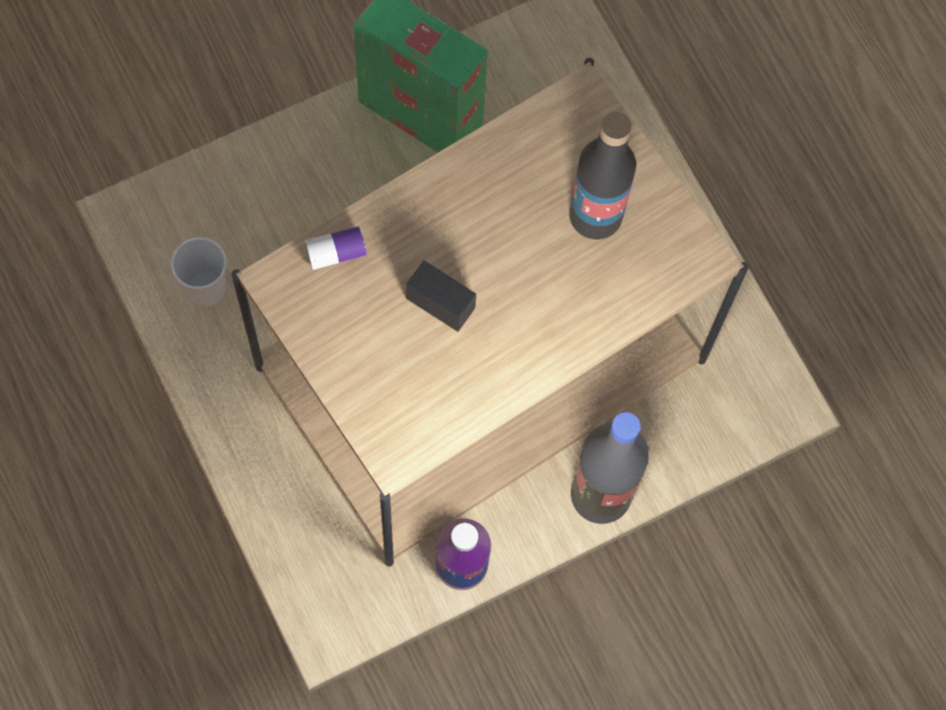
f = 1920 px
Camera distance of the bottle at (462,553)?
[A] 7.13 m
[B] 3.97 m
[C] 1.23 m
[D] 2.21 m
[D] 2.21 m
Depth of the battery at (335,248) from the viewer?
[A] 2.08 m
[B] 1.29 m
[A] 2.08 m
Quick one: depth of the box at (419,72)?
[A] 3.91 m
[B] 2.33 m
[B] 2.33 m
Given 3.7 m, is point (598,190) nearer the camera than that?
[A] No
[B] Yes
[B] Yes
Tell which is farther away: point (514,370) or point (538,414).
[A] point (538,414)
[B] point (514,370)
[A] point (538,414)
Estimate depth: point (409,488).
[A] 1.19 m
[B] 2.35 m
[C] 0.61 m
[B] 2.35 m
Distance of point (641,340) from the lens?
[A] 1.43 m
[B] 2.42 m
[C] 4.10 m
[B] 2.42 m
